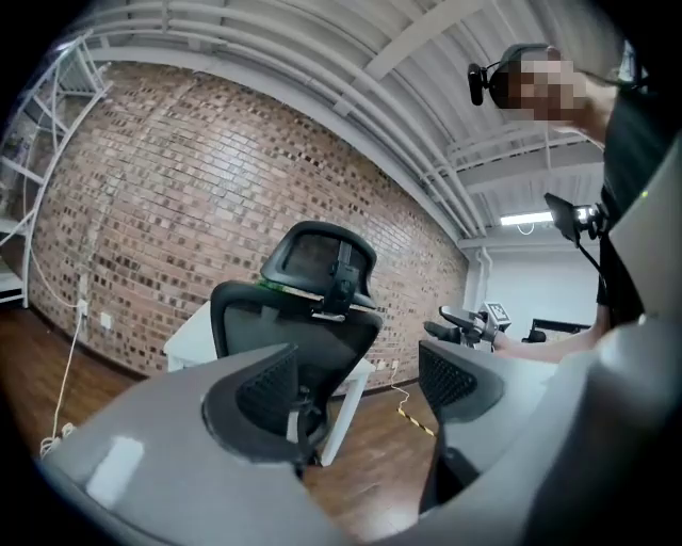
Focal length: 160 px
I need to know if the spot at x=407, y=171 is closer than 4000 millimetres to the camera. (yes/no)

Yes

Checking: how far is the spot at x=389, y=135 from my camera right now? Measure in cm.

175.2 centimetres

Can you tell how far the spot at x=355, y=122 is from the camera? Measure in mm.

1691 millimetres

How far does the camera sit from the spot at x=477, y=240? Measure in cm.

297.6 centimetres

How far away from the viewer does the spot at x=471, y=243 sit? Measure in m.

3.076 metres

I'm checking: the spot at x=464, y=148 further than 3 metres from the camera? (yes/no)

No

